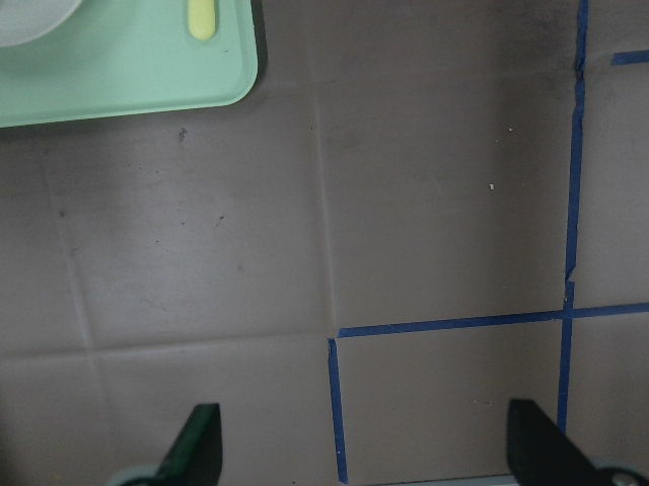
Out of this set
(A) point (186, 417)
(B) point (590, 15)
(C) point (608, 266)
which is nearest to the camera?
(B) point (590, 15)

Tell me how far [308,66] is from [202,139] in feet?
0.370

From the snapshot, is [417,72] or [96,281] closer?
[417,72]

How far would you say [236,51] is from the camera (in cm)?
39.7

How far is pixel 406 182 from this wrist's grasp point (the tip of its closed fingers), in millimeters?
297

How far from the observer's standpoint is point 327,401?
1.598 ft

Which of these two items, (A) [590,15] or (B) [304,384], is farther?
(B) [304,384]

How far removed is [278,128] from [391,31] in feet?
0.410

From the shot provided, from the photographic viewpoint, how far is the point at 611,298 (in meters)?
0.459

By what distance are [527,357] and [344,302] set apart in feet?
0.644

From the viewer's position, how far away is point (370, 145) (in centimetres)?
41.9

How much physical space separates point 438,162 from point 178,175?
23.4 cm

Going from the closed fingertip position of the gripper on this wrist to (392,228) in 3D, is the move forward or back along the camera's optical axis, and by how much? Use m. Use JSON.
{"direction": "forward", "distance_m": 0.279}

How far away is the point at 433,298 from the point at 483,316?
54 mm

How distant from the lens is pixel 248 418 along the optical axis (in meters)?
0.492

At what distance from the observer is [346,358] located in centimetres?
47.5

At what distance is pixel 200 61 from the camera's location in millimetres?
399

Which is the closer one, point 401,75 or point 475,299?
point 401,75

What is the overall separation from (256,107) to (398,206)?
0.154m

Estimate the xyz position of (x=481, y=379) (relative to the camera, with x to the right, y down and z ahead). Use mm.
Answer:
(159, 138, 482)

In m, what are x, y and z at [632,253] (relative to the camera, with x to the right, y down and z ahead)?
(0.292, 0.009, 0.446)

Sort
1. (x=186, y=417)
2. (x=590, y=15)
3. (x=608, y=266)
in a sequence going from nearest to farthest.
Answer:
1. (x=590, y=15)
2. (x=608, y=266)
3. (x=186, y=417)

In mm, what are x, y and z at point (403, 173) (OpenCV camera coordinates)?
(70, -64, 426)

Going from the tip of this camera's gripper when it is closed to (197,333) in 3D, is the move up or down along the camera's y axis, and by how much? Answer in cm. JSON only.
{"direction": "down", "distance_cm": 3.0}

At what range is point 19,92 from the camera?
0.404 meters

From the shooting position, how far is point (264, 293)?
0.455m

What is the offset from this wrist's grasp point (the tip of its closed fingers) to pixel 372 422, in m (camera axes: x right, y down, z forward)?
(0.037, 0.130, 0.334)
